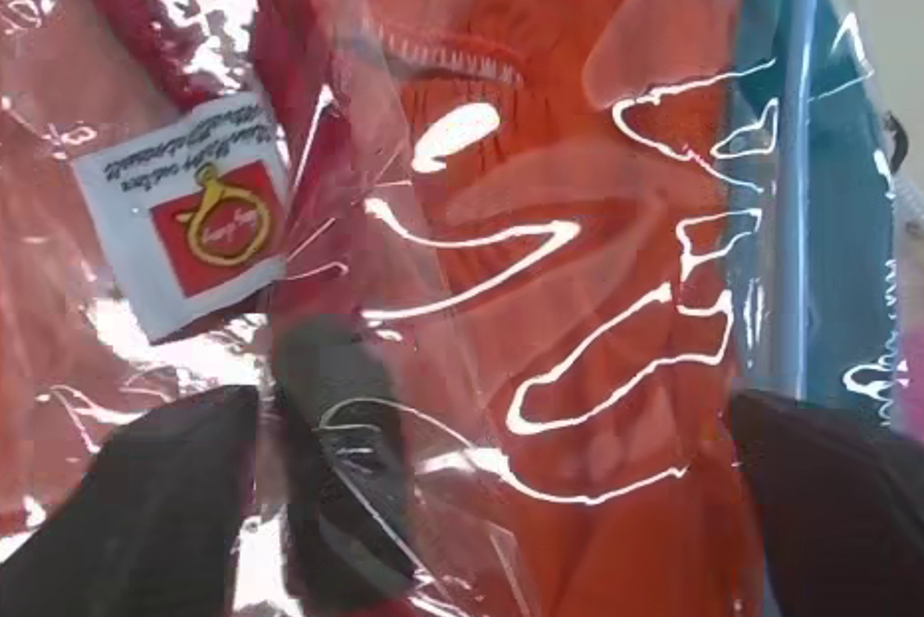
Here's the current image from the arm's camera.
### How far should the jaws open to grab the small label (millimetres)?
30

